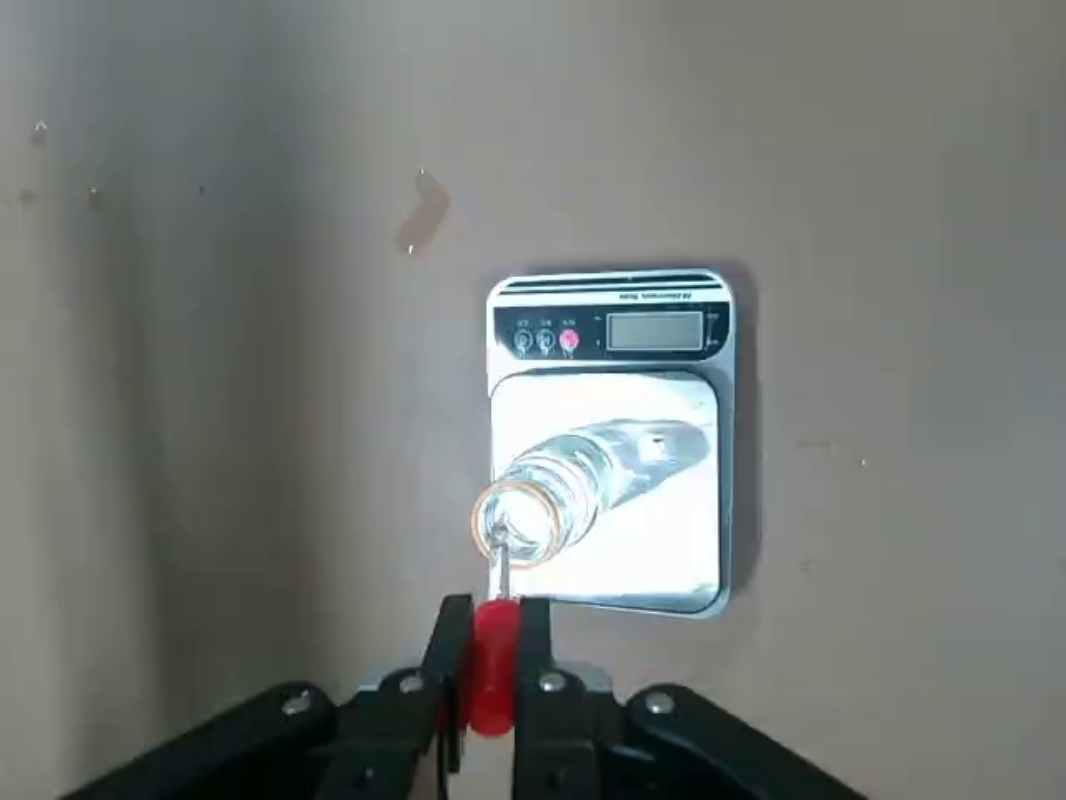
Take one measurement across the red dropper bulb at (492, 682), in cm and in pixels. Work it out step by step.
Physical span ~ 2.9 cm
Edges: (489, 736), (498, 599)
Apparent span = sqrt((498 - 489)**2 + (736 - 599)**2) = 137 px
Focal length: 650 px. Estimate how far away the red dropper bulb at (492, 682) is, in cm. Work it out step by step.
Distance from the camera = focal length * physical span / apparent span = 650 * 2.9 / 137 = 13.8 cm
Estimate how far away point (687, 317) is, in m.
0.364
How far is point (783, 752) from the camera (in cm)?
9.0
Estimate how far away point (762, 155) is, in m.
0.360
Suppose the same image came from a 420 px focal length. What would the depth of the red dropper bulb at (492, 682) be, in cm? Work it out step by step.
Distance from the camera = focal length * physical span / apparent span = 420 * 2.9 / 137 = 8.9 cm
